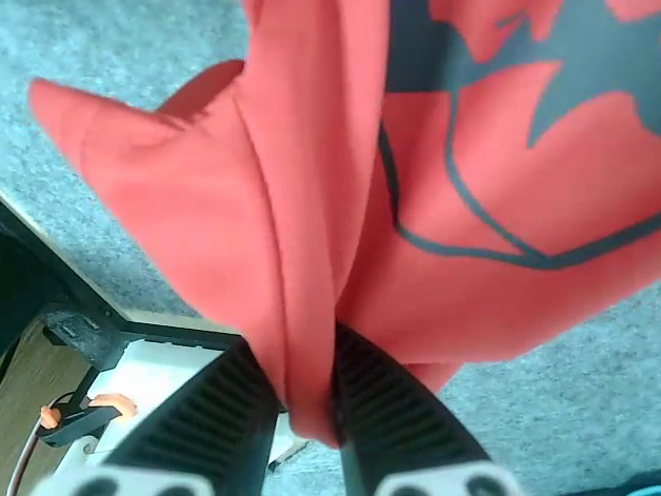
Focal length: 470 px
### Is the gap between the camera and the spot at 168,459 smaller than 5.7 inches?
Yes

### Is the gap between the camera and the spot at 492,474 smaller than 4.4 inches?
Yes

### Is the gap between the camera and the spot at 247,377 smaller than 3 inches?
No

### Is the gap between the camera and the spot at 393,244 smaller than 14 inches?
Yes

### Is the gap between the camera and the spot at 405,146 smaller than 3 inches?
No

